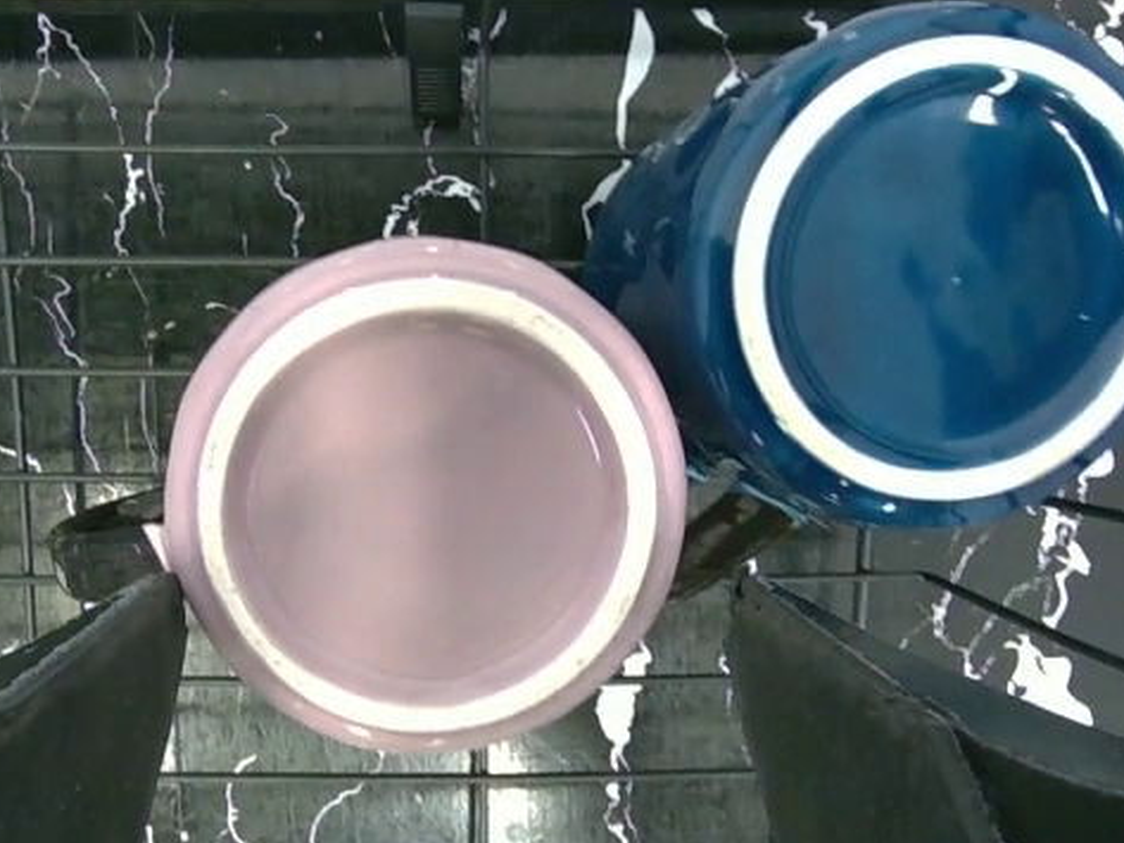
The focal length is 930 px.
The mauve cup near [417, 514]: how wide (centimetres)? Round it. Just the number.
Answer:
7
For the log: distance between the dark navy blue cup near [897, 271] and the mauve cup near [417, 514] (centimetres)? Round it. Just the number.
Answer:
8
